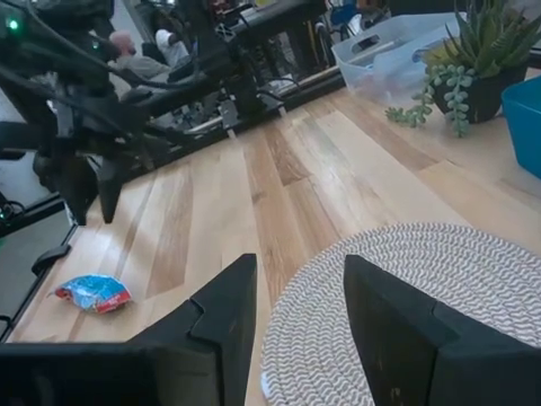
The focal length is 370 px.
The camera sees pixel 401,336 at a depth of 7 cm.
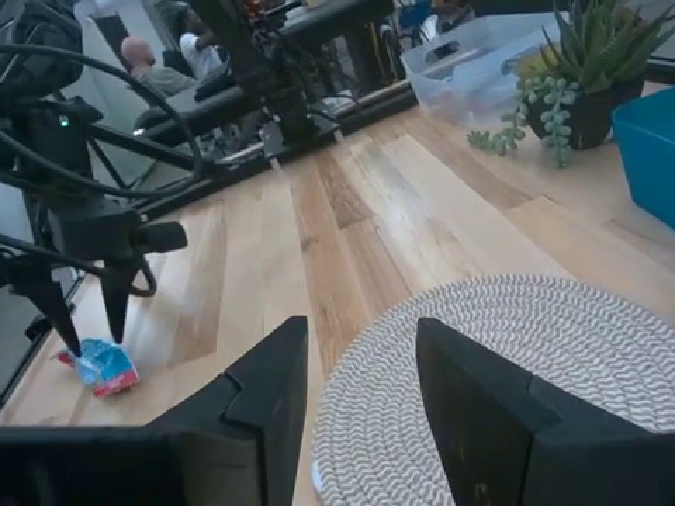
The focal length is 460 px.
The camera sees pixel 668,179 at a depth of 28 cm.
